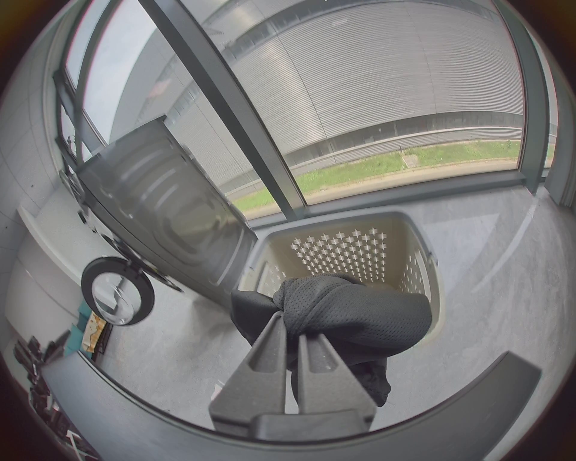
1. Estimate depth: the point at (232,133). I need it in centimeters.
55.0
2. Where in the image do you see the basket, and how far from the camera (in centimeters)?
(355,246), 39.5 centimetres
